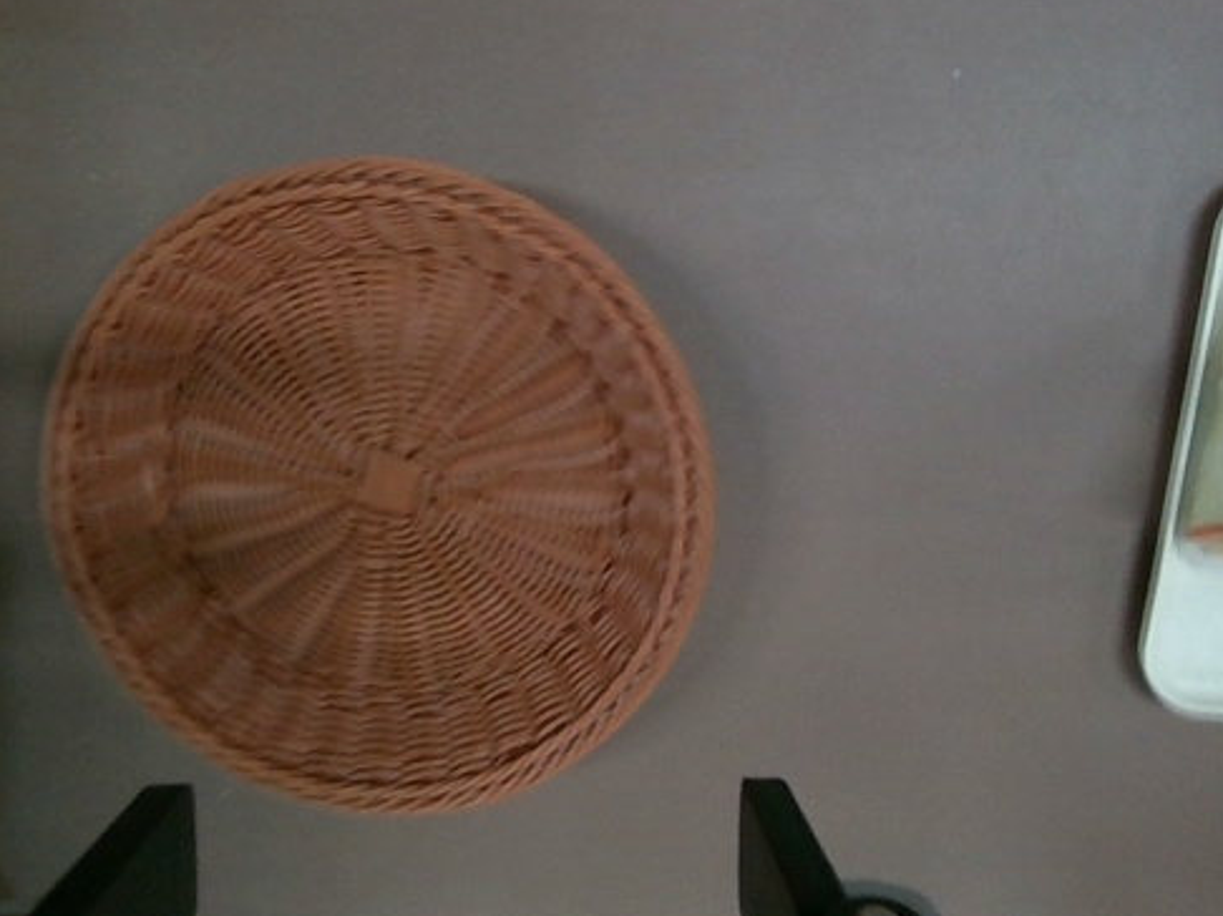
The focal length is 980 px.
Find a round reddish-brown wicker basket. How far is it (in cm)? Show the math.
Location: (378, 454)
Edge pixels: (187, 214), (576, 758)
Size in pixels = √((576 - 187)² + (758 - 214)²) = 669 px
Real size ≈ 28.9 cm
Distance from the camera = focal length × real size / size in pixels = 980 × 28.9 / 669 = 42.3 cm
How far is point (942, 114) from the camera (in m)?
0.446
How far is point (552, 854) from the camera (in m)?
0.509
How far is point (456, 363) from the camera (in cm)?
45.1
